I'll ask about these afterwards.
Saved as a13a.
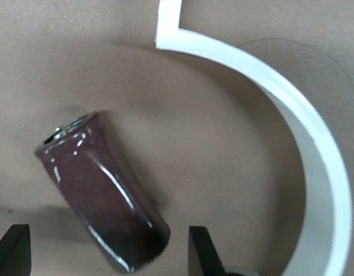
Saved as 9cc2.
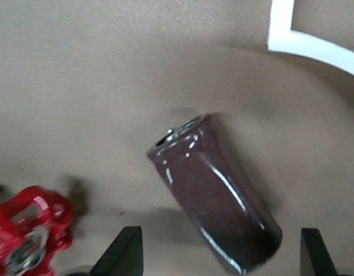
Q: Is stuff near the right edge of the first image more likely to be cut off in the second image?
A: Yes.
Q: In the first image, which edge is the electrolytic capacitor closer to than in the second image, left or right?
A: Left.
